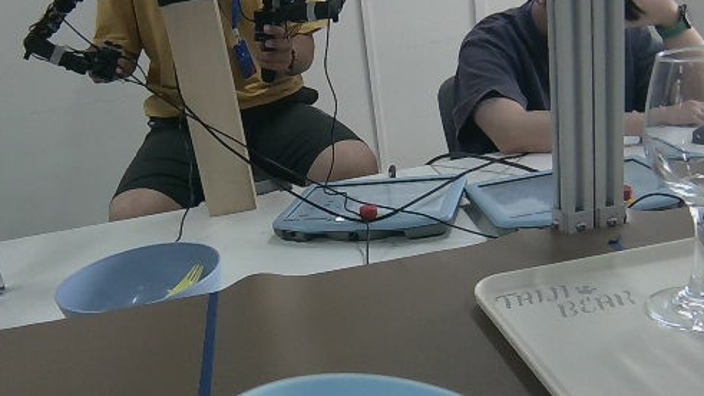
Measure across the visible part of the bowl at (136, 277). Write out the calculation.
Physical span ≈ 19.7 cm
Opposite edges: (56, 291), (218, 261)
Apparent span = √((218 − 56)² + (291 − 261)²) = 165 px
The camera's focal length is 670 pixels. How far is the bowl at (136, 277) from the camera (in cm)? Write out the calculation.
Depth = focal length × physical span ÷ apparent span = 670 × 19.7 ÷ 165 = 80.0 cm
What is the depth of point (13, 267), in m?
1.067
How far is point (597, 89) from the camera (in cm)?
65.5
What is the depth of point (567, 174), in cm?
68.6
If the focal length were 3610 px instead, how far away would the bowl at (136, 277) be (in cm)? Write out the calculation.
Depth = focal length × physical span ÷ apparent span = 3610 × 19.7 ÷ 165 = 431.0 cm
